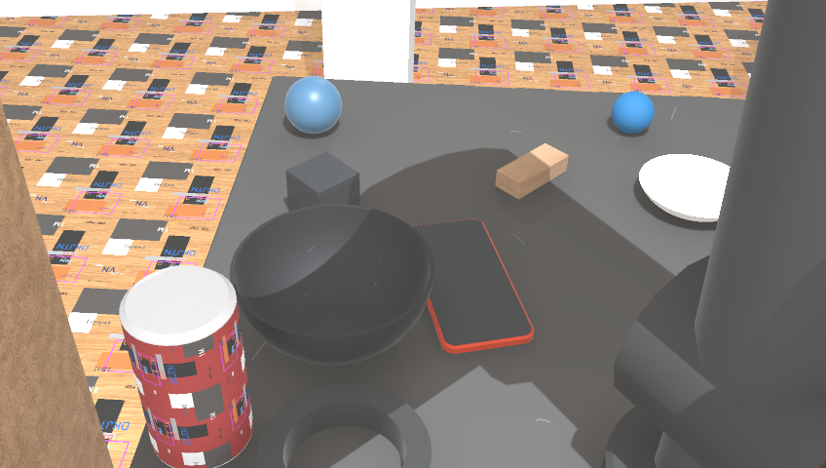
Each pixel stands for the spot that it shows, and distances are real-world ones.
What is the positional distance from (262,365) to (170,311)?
0.478 feet

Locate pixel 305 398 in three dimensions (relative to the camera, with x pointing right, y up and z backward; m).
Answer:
(-0.071, -0.108, -0.561)

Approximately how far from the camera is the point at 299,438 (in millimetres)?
556

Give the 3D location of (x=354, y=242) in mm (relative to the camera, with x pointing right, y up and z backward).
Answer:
(-47, -7, -674)

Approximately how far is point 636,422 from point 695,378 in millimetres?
116

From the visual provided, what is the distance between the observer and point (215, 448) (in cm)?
52.9

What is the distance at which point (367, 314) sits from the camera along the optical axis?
0.653 metres

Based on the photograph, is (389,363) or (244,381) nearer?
(244,381)

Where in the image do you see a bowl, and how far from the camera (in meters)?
(686, 185), 0.802 meters

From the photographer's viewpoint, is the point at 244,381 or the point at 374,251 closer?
the point at 244,381

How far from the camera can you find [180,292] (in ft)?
1.620

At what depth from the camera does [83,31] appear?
3.031 metres

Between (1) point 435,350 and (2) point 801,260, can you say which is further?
(1) point 435,350

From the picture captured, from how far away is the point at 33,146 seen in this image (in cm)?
244.5

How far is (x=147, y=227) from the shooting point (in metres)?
2.171

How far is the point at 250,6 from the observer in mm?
3190

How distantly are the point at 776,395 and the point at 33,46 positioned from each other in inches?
118.78

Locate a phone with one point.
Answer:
(471, 290)

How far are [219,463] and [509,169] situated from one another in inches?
15.18
